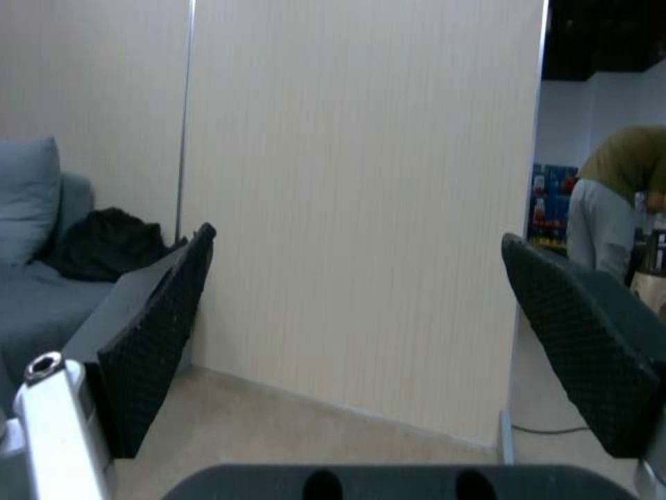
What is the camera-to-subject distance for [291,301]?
127.4cm

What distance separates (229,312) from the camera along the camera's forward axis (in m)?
1.328

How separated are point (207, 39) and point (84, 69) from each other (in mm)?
584

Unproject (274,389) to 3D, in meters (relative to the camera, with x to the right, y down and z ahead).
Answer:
(-0.227, 0.392, 1.298)

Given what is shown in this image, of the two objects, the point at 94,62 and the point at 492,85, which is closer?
the point at 492,85

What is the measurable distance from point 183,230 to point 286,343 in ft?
1.758

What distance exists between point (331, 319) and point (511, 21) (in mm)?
952

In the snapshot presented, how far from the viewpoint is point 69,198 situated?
1339 millimetres

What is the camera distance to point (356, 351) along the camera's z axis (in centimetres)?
122.6

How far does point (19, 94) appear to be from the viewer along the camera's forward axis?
4.930 ft

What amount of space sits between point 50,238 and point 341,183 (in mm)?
1122

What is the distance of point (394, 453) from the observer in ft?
3.428

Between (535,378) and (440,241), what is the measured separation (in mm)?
1048

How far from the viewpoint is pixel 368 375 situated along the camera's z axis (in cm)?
122.0

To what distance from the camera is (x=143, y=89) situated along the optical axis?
1365 millimetres

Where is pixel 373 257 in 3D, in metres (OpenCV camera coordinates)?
(0.141, 0.012, 1.204)

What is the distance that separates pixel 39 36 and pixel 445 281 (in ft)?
6.131

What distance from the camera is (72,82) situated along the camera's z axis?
1439 millimetres

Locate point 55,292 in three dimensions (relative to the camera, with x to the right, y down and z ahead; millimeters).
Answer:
(-768, 81, 928)
